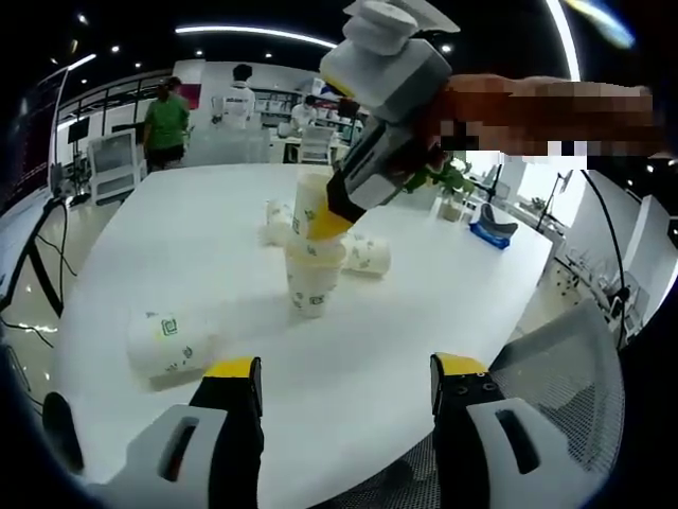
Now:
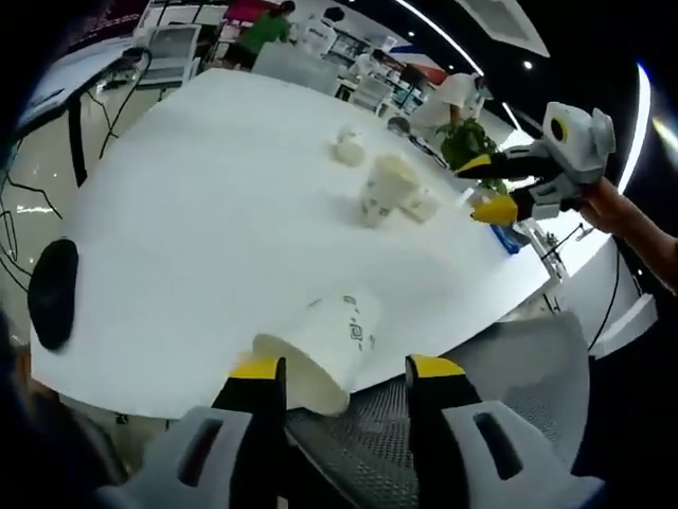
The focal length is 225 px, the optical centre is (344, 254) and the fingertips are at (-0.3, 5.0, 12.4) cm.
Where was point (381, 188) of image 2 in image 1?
[299, 279]
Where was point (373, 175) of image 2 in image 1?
[288, 265]
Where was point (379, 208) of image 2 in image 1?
[309, 299]
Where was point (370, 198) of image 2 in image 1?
[295, 292]
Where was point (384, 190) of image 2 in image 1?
[301, 281]
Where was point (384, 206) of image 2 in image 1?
[311, 295]
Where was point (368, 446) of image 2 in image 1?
out of view
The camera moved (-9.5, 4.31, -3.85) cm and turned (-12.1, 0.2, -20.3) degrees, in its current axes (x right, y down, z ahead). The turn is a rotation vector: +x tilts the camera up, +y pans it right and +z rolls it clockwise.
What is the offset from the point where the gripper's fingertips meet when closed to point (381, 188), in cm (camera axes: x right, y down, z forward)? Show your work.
Match in image 1: (299, 279)
Lens distortion: small
Corrected for the turn = (299, 279) rotated by (12.1, -0.2, 20.3) degrees = (300, 215)
Disparity in x = 300 - 381 = -81 px
Pixels from centre = 300 - 344 = -44 px
Depth = (focal length * move right - pixels from centre * move ahead) / disparity = (225 * (-9.5) - (-44) * (-3.85)) / (-81) = (-2137.5 - 169.4) / (-81) = -2306.9 / (-81) = 28.5 cm
Right of the camera ~ 5.0 cm
Down from the camera ~ -8.8 cm
From the fingertips = (right, down, depth) - fingertips = (5.0, -8.8, 28.5) - (-0.3, 5.0, 12.4) = (5.3, -13.8, 16.1) cm
Between the fingers? no
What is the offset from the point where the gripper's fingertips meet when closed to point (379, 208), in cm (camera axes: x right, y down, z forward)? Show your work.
Match in image 1: (309, 299)
Lens distortion: small
Corrected for the turn = (309, 299) rotated by (12.1, -0.2, 20.3) degrees = (304, 237)
Disparity in x = 304 - 379 = -75 px
Pixels from centre = 304 - 344 = -40 px
Depth = (focal length * move right - pixels from centre * move ahead) / disparity = (225 * (-9.5) - (-40) * (-3.85)) / (-75) = (-2137.5 - 154) / (-75) = -2291.5 / (-75) = 30.6 cm
Right of the camera ~ 4.9 cm
Down from the camera ~ -6.5 cm
From the fingertips = (right, down, depth) - fingertips = (4.9, -6.5, 30.6) - (-0.3, 5.0, 12.4) = (5.2, -11.5, 18.2) cm
Between the fingers? no
